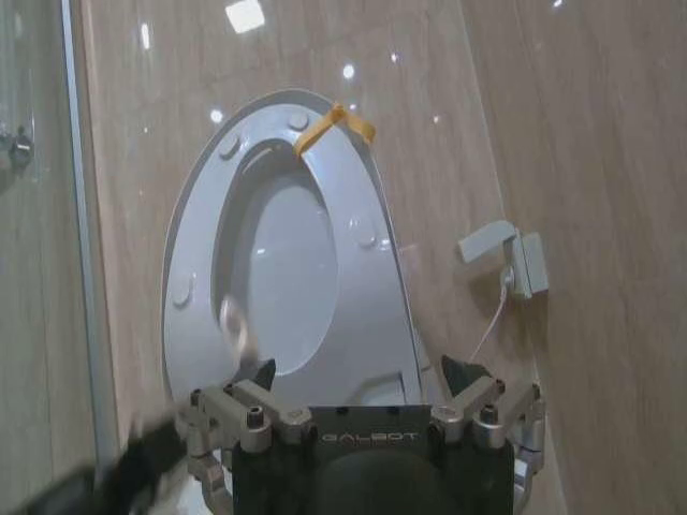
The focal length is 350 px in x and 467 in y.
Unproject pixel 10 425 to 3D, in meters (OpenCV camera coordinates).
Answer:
(-0.740, 0.267, 0.759)

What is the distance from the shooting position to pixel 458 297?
78.6cm

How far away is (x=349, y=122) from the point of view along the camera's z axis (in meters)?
0.57

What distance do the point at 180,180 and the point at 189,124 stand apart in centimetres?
11.8

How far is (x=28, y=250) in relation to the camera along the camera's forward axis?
0.88 metres

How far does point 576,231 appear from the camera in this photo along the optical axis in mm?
541

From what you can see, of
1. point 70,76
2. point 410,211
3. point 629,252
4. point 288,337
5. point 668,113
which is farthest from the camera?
point 70,76

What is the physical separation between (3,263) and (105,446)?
0.43m

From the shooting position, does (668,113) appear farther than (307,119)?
No

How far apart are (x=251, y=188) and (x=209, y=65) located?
1.617ft

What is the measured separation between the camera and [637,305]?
1.420 ft

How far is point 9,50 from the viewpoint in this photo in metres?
1.00

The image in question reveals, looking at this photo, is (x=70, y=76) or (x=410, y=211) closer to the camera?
(x=410, y=211)

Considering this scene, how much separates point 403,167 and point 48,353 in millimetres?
910

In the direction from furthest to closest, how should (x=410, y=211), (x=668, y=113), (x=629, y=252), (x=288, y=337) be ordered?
(x=410, y=211) → (x=288, y=337) → (x=629, y=252) → (x=668, y=113)

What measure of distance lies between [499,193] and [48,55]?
4.098 feet

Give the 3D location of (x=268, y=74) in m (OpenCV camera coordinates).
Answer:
(-0.206, -0.379, 0.923)

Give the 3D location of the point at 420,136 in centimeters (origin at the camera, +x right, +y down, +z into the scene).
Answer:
(18.2, -23.4, 84.8)

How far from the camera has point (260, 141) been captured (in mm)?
605

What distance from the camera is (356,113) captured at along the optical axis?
34.71 inches

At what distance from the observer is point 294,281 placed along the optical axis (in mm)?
592

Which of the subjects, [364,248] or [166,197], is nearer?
[364,248]

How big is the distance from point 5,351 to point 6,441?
0.494 ft
